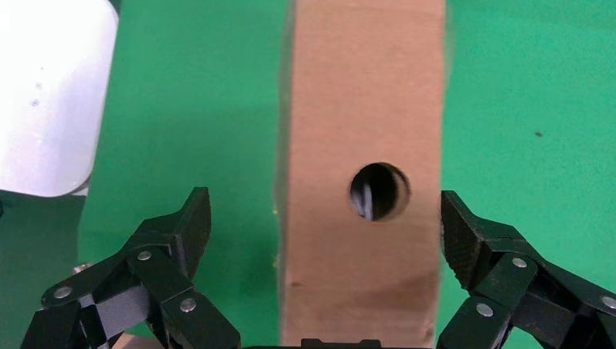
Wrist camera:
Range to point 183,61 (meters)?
0.351 m
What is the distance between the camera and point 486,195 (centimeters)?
35.6 cm
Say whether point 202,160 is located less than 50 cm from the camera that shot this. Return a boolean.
True
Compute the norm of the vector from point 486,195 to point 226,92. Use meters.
0.279 m
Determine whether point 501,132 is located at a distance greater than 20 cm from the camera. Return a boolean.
True
